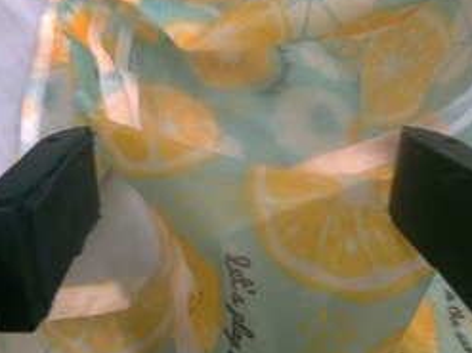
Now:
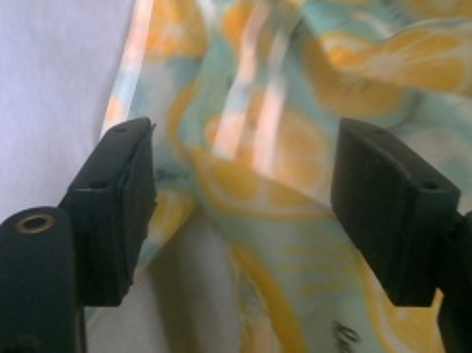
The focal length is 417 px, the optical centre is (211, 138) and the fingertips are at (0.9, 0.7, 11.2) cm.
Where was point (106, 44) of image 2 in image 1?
[17, 62]
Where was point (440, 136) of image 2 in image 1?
[307, 91]
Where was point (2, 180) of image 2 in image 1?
out of view
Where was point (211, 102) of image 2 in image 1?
[92, 86]
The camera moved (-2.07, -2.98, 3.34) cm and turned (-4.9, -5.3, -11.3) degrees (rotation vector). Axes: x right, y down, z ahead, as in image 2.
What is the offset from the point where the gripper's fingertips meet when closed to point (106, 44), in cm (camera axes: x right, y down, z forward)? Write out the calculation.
Match in image 1: (17, 62)
Lens distortion: small
Without the rotation = (17, 62) rotated by (4.9, 5.3, 11.3) degrees = (80, -5)
Shift in y = -5 - 44 = -49 px
Pixels from centre = -5 - 138 = -143 px
Depth = (focal length * move down - pixels from centre * move ahead) / shift = (417 * (-2.98) - (-143) * 3.34) / (-49) = (-1242.66 - (-477.62)) / (-49) = -765.04 / (-49) = 15.6 cm
Right of the camera = (x - centre x) * depth / focal length = (106 - 211) * 15.6 / 417 = -3.9 cm
Down from the camera = (y - centre y) * depth / focal length = (44 - 138) * 15.6 / 417 = -3.5 cm
From the fingertips = (right, down, depth) - fingertips = (-3.9, -3.5, 15.6) - (0.9, 0.7, 11.2) = (-4.8, -4.2, 4.4) cm
Would the fingertips close on that exact spot? no
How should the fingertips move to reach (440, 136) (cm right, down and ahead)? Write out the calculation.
Match in image 1: (307, 91)
Lens distortion: small
Without the rotation = (307, 91) rotated by (4.9, 5.3, 11.3) degrees = (361, 77)
Shift in x = 361 - 440 = -79 px
Pixels from centre = 361 - 211 = 150 px
Depth = (focal length * move right - pixels from centre * move ahead) / shift = (417 * (-2.07) - 150 * 3.34) / (-79) = (-863.19 - 501) / (-79) = -1364.19 / (-79) = 17.3 cm
Right of the camera = (x - centre x) * depth / focal length = (440 - 211) * 17.3 / 417 = 9.5 cm
Down from the camera = (y - centre y) * depth / focal length = (136 - 138) * 17.3 / 417 = -0.1 cm
From the fingertips = (right, down, depth) - fingertips = (9.5, -0.1, 17.3) - (0.9, 0.7, 11.2) = (8.6, -0.8, 6.1) cm
Would the fingertips close on that exact spot? no
